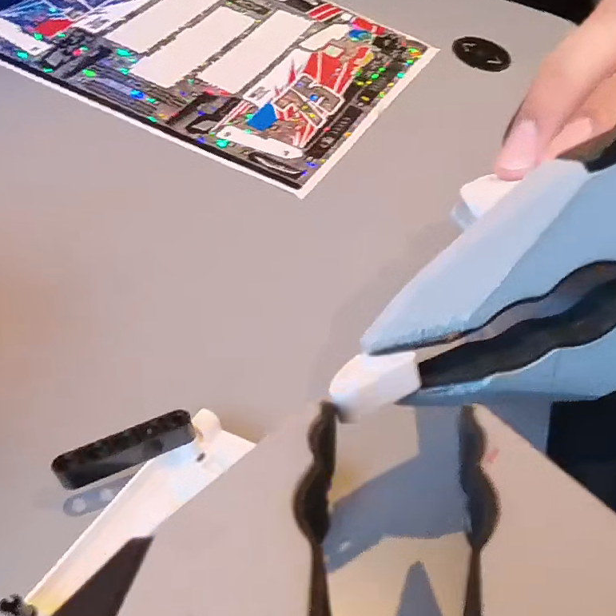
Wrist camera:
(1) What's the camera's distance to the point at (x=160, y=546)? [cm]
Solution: It's 9.0 cm away.
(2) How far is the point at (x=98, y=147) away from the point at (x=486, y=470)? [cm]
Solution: Around 25.7 cm.
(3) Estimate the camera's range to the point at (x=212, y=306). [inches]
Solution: I'd estimate 10.0 in.
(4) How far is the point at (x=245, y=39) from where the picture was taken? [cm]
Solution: Approximately 38.9 cm.
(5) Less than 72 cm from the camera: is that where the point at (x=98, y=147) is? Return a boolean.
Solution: True
